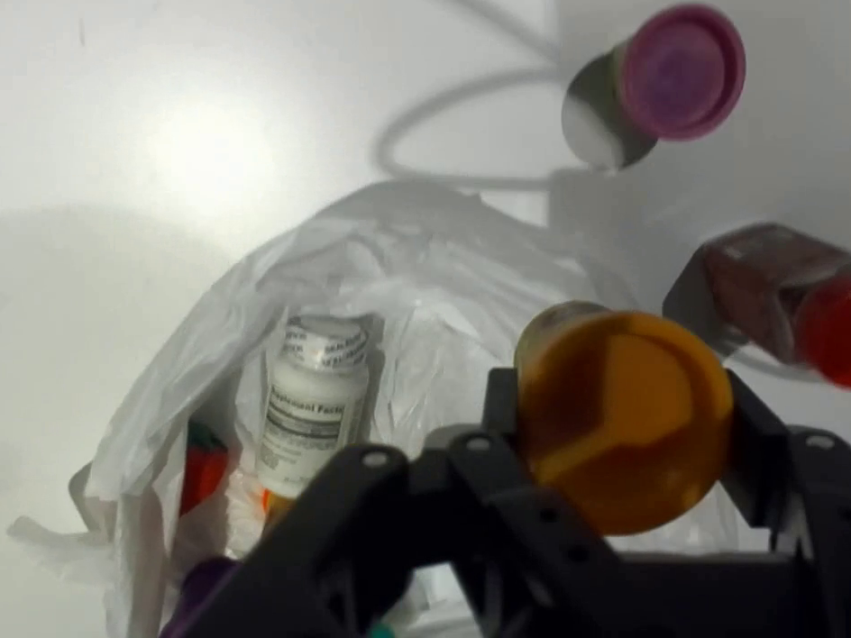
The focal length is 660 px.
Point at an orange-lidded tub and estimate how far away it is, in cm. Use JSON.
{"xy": [633, 422], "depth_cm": 14.5}
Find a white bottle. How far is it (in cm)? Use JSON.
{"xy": [313, 407], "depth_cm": 30.7}
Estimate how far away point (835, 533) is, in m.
0.091
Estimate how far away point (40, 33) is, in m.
0.284
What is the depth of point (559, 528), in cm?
9.3
